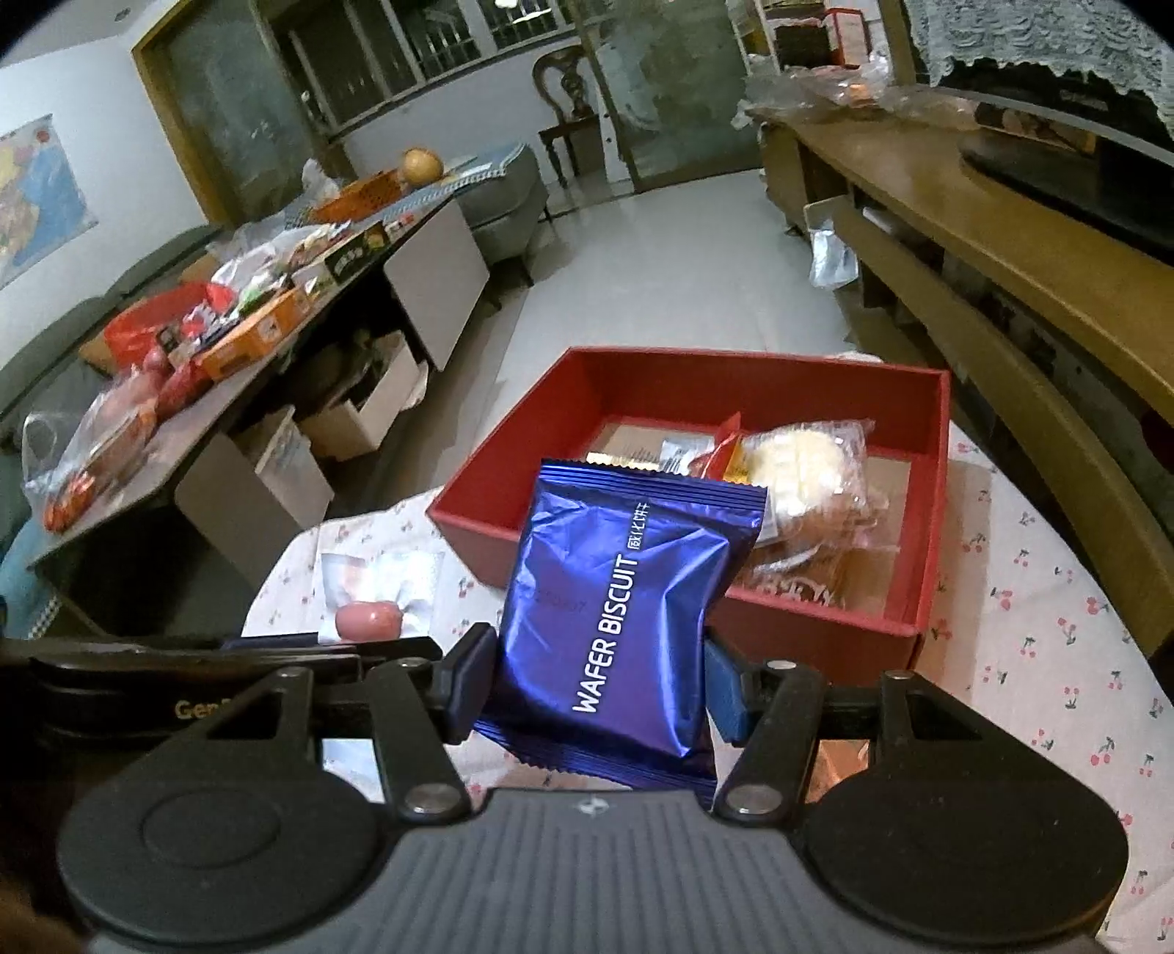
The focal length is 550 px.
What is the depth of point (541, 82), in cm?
269.4
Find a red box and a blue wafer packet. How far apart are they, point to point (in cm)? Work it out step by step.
Red box: pixel (593, 389), depth ≈ 43.8 cm
Blue wafer packet: pixel (625, 558), depth ≈ 14.9 cm
Gap across the image ≈ 11.1 cm
Depth gap = 43.8 - 14.9 = 28.9 cm
Straight-line distance = sqrt(gap across the image^2 + depth gap^2) = sqrt(11.1^2 + 28.9^2) = 31.0 cm
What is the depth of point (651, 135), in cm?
211.6
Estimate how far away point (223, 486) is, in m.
0.51
